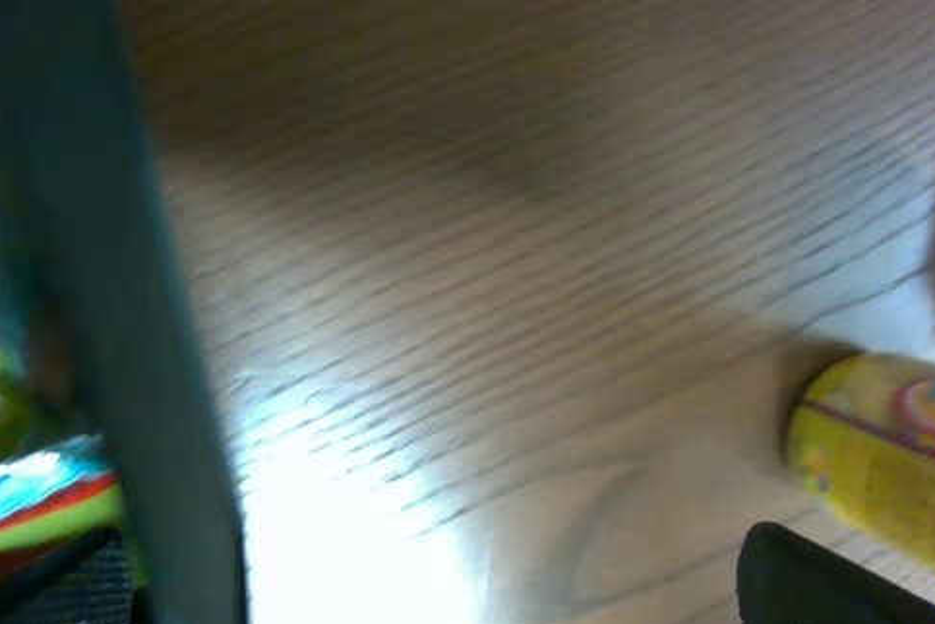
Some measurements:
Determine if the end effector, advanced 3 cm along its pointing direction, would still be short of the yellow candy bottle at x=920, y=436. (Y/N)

Y

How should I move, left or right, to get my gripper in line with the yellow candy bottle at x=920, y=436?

Right

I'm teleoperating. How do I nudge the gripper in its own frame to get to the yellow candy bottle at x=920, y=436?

Right 13.5 cm, down 2.2 cm, forward 7.3 cm

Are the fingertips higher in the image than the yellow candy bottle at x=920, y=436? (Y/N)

N

